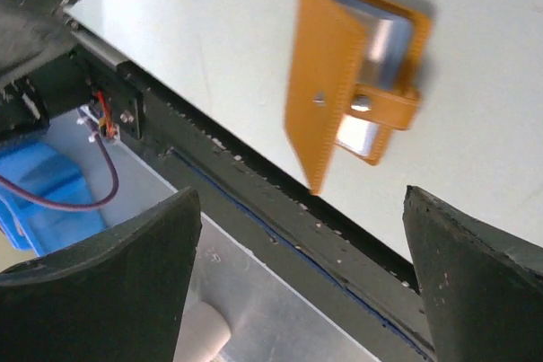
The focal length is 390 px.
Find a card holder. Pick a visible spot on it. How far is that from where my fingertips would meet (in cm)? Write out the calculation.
Where the fingertips would meet: pixel (301, 192), depth: about 14.9 cm
Card holder: pixel (337, 101), depth: about 18.9 cm
Ahead = object depth - fingertip depth = 18.9 - 14.9 = 4.0 cm
Right of the fingertips: about 1.8 cm
Down from the fingertips: about -4.0 cm
Total distance = sqrt(ahead^2 + right^2 + down^2) = sqrt(4.0^2 + 1.8^2 + (-4.0)^2) = 5.9 cm
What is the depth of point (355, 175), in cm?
28.1
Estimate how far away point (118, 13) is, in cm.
36.0
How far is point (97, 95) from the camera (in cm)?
43.7
